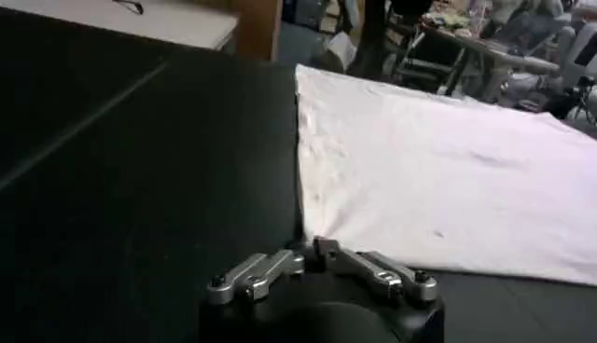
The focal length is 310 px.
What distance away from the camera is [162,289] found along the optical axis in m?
0.187

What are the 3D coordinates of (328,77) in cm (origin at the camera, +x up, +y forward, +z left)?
(18.1, 59.2, -6.3)

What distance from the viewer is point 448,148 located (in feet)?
1.391

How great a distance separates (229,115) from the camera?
15.56 inches

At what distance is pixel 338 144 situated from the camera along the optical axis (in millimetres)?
383

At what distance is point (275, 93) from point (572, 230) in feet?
1.324

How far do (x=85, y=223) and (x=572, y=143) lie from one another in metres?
0.711

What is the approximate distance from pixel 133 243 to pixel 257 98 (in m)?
0.301

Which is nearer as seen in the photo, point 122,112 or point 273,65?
point 122,112

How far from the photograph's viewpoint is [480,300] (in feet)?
0.732

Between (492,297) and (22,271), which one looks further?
(492,297)

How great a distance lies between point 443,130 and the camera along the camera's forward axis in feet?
1.555

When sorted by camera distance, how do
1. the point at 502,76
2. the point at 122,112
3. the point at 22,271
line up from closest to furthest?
the point at 22,271
the point at 122,112
the point at 502,76

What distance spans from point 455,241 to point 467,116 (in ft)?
1.181

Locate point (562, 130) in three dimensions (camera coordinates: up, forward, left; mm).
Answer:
(78, 585, -510)

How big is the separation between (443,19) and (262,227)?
2.463 m

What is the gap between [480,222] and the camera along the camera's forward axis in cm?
29.9

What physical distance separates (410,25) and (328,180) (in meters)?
2.374

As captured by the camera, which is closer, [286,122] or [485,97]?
[286,122]

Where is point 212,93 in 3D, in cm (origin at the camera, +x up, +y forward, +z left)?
(11.1, 44.0, 12.0)

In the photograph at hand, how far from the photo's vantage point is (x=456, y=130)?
48.3 centimetres

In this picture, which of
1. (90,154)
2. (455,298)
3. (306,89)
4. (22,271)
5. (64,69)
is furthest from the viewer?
(306,89)

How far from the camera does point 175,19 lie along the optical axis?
839 millimetres
